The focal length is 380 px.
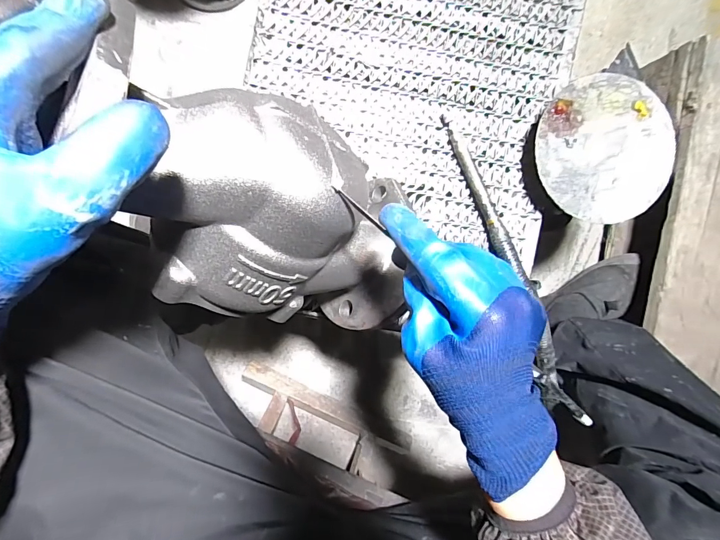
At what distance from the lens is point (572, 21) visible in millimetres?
461

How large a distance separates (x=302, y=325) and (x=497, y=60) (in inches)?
19.23

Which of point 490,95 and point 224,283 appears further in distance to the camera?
point 490,95

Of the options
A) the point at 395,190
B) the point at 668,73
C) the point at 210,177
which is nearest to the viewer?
the point at 210,177

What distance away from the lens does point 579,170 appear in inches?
17.05

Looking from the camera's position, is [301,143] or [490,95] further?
[490,95]

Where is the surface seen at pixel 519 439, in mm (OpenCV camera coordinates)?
(95, 101, 225)

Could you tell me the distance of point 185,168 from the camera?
0.711ft

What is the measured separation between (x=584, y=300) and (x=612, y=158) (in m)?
0.25

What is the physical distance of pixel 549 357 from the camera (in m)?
0.48

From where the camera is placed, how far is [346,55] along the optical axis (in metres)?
0.45

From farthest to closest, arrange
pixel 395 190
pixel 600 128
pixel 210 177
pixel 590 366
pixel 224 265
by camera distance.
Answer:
1. pixel 590 366
2. pixel 600 128
3. pixel 395 190
4. pixel 224 265
5. pixel 210 177

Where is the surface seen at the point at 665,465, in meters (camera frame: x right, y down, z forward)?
(0.291, 0.187, 0.360)

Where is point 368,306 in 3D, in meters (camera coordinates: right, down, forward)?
(0.008, 0.035, 0.368)

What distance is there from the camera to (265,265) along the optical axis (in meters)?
0.26

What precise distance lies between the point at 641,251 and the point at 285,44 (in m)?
0.62

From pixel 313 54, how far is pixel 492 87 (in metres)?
0.22

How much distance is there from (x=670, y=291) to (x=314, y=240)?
569 mm

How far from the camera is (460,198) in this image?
1.541 ft

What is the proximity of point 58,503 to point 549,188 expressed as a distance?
1.669 feet

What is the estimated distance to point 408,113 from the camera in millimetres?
459

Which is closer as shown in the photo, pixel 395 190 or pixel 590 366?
pixel 395 190

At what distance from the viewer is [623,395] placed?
0.44m
